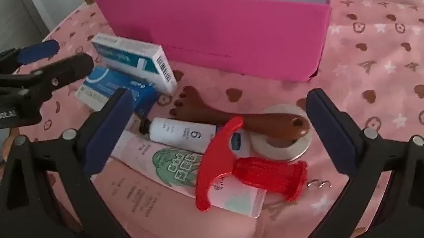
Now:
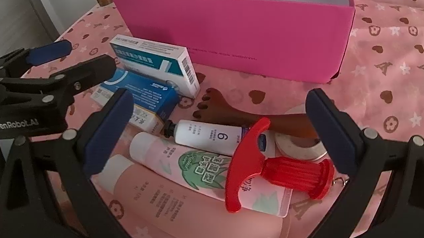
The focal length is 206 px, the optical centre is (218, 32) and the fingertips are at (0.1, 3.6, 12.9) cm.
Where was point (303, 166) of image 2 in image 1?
[275, 167]
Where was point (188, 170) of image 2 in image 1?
[162, 167]
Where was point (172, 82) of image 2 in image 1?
[150, 80]
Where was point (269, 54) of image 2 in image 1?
[246, 52]
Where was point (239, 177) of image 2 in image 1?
[209, 176]
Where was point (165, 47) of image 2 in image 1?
[142, 45]
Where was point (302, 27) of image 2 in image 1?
[276, 25]
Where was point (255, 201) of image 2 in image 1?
[227, 200]
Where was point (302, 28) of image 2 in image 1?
[276, 26]
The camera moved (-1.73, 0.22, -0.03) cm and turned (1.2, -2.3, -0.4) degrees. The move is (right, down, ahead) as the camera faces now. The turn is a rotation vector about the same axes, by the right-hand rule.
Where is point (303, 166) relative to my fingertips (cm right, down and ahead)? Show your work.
Match in image 1: (275, 167)
Lens distortion: too large to triangulate
Estimated depth ≈ 12.1 cm
Right of the camera ≈ 6.4 cm
Down from the camera ≈ 10.1 cm
From the fingertips = (right, down, depth) − fingertips = (6.4, 10.1, 12.1) − (0.1, 3.6, 12.9) = (6.3, 6.5, -0.8) cm
Between the fingers? no
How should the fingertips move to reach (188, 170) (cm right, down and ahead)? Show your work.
Match in image 1: (162, 167)
Lens distortion: too large to triangulate
Estimated depth ≈ 13.7 cm
Right of the camera ≈ -2.4 cm
Down from the camera ≈ 11.2 cm
From the fingertips = (right, down, depth) − fingertips = (-2.4, 11.2, 13.7) − (0.1, 3.6, 12.9) = (-2.5, 7.6, 0.8) cm
Between the fingers? no
